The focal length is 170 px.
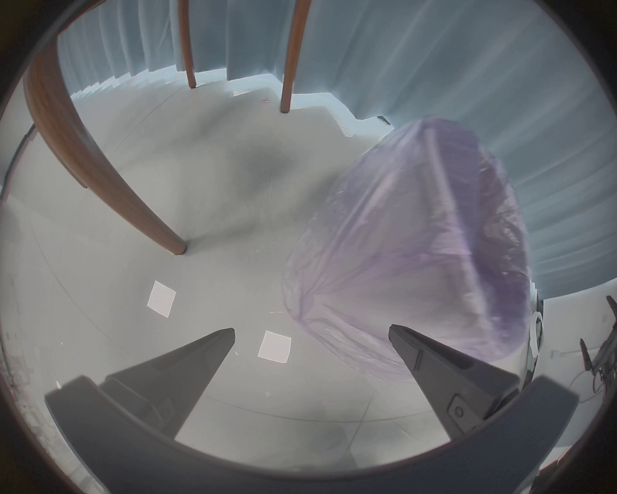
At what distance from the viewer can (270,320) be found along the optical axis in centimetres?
25.4

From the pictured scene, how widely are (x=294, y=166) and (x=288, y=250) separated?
0.620 feet

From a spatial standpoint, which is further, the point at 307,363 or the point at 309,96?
the point at 309,96

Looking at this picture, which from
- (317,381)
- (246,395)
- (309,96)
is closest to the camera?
(246,395)

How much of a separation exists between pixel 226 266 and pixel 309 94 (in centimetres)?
57.5

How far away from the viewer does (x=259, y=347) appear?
9.32 inches

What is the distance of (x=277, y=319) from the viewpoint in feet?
0.845

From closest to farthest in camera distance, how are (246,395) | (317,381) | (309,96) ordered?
(246,395), (317,381), (309,96)

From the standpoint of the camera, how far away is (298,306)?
273 mm

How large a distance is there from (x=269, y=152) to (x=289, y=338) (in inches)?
14.81

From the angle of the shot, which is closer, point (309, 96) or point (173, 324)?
point (173, 324)

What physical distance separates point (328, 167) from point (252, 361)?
416 mm

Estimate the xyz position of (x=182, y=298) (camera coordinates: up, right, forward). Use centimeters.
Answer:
(-8.3, -20.7, 22.7)

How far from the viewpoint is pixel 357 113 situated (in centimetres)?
38.3

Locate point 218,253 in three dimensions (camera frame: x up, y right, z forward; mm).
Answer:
(-11, -154, 264)

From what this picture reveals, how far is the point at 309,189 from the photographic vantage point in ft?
1.104

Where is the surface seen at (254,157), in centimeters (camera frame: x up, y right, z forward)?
(19.5, -11.8, 32.6)

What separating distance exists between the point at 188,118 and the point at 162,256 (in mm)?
376

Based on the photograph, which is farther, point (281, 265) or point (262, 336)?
point (281, 265)

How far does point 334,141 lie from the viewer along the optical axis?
39.2 cm

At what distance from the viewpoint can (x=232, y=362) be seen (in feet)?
0.719

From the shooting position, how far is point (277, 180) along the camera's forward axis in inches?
12.80

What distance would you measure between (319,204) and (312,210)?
2.2cm
